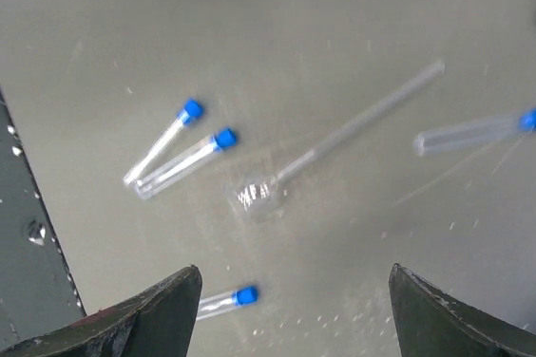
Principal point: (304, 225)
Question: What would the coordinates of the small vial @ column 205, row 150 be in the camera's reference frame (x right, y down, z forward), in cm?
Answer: (-7.3, -5.5, 27.5)

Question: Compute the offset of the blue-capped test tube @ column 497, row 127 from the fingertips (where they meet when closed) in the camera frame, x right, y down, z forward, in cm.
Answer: (13.6, -8.7, 10.4)

